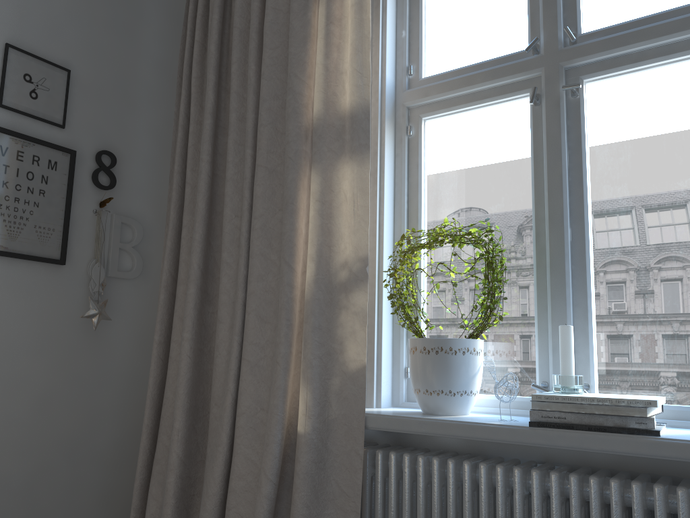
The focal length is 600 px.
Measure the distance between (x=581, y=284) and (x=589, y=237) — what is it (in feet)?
0.44

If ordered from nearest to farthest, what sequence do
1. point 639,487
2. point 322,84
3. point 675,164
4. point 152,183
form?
1. point 639,487
2. point 675,164
3. point 322,84
4. point 152,183

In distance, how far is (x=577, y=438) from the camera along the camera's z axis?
4.35 ft

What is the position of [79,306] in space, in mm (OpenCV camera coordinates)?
(-950, 131, 2135)

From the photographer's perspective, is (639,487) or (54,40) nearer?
(639,487)

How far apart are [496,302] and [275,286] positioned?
0.66m

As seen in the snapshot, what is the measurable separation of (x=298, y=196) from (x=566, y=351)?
0.86 metres

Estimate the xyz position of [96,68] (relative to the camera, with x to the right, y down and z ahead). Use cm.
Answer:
(-94, -76, 225)

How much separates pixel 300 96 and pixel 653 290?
1.15m

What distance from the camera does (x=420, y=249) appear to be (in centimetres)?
195

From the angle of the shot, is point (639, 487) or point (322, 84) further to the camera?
point (322, 84)

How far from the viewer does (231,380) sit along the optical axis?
1.82m

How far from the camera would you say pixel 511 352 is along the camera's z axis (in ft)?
5.75

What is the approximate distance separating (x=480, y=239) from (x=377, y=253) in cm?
36

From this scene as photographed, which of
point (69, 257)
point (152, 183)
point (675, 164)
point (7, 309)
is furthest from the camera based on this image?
point (152, 183)

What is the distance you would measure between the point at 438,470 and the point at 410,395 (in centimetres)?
37

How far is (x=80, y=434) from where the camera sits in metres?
2.11

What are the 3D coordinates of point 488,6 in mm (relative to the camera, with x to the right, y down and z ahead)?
(470, -859, 1950)

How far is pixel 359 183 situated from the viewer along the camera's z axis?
172 centimetres

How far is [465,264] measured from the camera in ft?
5.74

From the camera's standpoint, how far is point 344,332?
1.69 m

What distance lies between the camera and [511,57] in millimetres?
1853

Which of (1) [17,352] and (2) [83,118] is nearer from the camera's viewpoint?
(1) [17,352]
